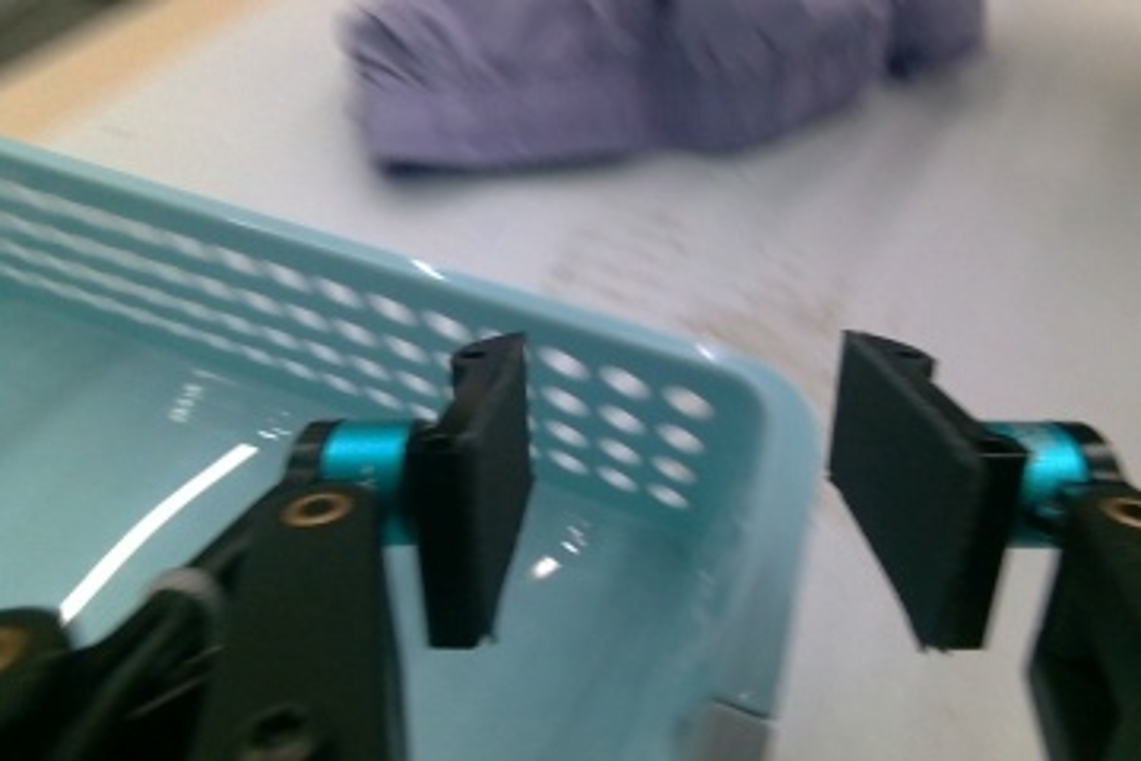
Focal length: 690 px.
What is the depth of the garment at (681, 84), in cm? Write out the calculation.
True size ≈ 21.9 cm
Opposite edges: (359, 84), (866, 84)
Size in the image = 866 - 359 = 507 px
Depth = focal length * true size / size in the image = 690 * 21.9 / 507 = 29.8 cm
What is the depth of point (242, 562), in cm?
6.3
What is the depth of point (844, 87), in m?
0.298
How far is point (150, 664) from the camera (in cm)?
6.0
